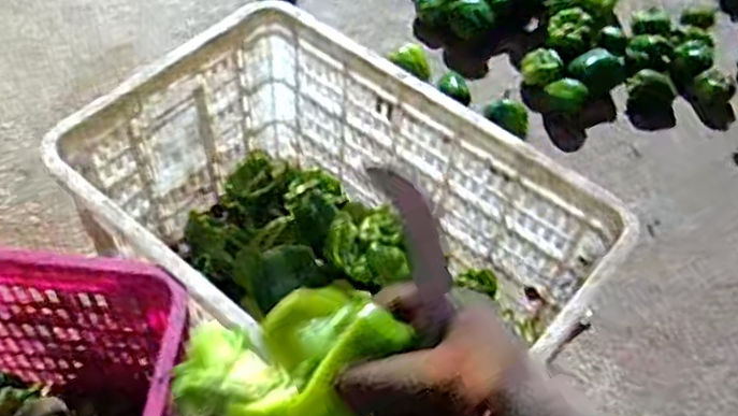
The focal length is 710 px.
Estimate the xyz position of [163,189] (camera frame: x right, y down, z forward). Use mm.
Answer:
(-274, -24, 930)

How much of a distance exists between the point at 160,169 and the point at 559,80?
69.3 cm

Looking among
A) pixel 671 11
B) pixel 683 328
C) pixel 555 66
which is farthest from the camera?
pixel 671 11

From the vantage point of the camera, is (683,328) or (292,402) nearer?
(292,402)

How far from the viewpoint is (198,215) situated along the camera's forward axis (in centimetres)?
101.7

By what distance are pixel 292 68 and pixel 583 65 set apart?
55.8 cm

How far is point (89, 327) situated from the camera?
0.734 metres

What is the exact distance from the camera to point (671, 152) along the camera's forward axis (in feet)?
4.214

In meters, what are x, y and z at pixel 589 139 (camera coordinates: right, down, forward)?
(0.357, -0.111, 1.198)

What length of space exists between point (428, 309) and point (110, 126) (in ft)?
1.963

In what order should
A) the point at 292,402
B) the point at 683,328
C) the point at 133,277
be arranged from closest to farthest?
the point at 292,402, the point at 133,277, the point at 683,328

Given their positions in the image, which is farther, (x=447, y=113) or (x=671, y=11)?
(x=671, y=11)

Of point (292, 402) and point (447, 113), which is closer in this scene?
point (292, 402)

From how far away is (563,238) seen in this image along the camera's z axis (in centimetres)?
80.4

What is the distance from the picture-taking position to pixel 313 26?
886mm

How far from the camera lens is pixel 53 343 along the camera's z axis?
77.4 centimetres

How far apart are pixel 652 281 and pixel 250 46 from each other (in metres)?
0.646

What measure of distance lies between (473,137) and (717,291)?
483mm

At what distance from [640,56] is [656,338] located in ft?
1.733

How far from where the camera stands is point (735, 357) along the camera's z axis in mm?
989

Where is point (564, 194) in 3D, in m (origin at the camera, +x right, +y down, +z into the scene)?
(0.203, -0.014, 0.763)

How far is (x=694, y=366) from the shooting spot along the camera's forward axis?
38.48 inches

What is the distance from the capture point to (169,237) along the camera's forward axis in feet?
3.258
